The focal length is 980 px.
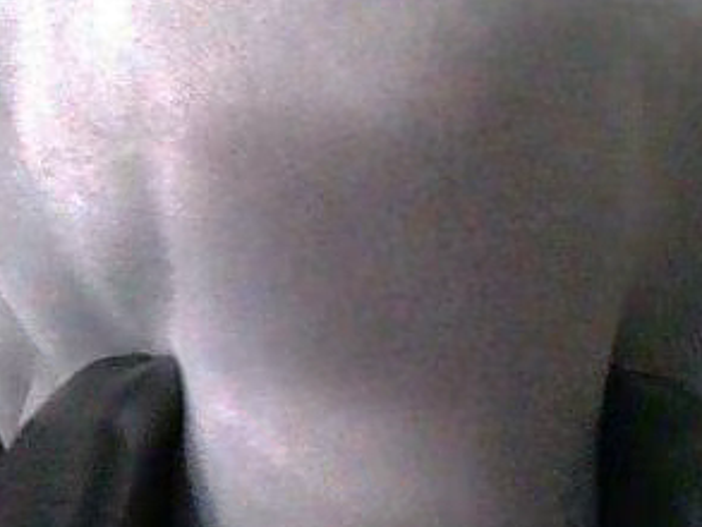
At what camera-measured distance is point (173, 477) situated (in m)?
0.085

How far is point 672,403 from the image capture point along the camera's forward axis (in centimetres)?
8.1

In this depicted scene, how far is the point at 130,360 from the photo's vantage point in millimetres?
89

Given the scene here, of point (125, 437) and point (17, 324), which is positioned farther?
point (17, 324)

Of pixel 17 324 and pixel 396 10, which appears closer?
pixel 396 10

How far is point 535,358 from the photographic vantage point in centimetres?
8.1

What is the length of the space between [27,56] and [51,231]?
1.8 centimetres

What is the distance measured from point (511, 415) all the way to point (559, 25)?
0.032m

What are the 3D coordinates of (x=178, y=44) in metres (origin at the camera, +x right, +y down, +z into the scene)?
(-0.015, -0.019, 0.085)

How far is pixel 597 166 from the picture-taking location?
82 millimetres

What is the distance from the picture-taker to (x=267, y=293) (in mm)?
82

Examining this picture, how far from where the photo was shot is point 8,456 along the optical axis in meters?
0.076

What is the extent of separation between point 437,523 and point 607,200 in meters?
0.030

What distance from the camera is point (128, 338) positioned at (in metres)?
0.091

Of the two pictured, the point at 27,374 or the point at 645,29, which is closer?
the point at 645,29

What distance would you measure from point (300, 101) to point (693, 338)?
0.046m

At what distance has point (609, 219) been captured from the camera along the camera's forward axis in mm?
83

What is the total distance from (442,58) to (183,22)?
0.023 m

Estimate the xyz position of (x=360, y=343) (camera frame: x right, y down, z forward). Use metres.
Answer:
(0.001, 0.007, 0.080)

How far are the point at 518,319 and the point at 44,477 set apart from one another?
0.129 ft

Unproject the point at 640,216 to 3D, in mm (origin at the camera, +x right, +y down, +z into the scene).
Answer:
(25, -4, 87)
